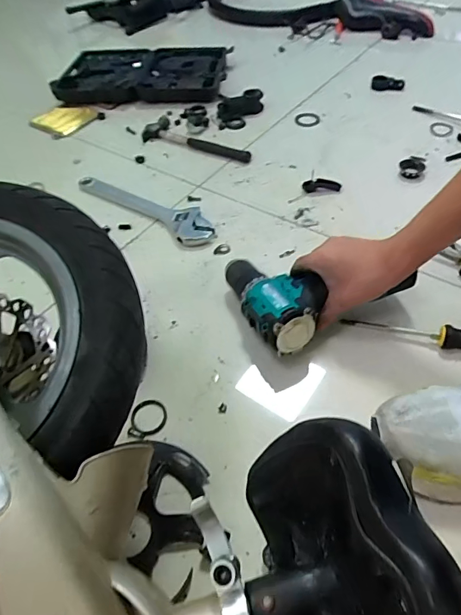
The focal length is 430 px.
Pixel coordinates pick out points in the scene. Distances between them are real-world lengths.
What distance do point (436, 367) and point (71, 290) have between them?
1.333 feet

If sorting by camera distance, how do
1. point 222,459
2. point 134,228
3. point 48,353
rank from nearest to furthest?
point 48,353
point 222,459
point 134,228

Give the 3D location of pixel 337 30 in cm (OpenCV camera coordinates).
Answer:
(28.8, -74.4, 116.1)

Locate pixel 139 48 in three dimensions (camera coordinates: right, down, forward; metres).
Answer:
(-0.228, -0.649, 1.083)

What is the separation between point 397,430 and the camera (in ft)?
1.270

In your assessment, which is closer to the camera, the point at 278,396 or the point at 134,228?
the point at 278,396

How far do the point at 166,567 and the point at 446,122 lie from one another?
2.840 ft

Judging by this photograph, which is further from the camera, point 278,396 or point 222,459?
point 278,396

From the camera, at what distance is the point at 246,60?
1.087 m

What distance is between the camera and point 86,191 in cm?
75.4

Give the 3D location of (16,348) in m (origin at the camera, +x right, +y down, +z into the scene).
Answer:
(-0.185, 0.035, 0.374)

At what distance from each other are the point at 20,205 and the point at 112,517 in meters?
0.242

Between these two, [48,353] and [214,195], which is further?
[214,195]

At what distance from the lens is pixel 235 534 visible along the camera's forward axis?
0.395 metres

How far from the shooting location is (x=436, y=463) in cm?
37.0

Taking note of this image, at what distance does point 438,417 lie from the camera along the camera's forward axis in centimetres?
38.6

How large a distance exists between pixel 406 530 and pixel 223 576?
0.105 meters

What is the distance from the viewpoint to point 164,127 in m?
0.864

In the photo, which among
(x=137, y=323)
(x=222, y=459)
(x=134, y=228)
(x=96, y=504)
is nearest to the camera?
(x=96, y=504)

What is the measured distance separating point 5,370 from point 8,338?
0.036 meters

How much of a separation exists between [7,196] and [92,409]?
0.628 ft

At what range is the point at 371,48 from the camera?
1100 mm

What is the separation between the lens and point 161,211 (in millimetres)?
703
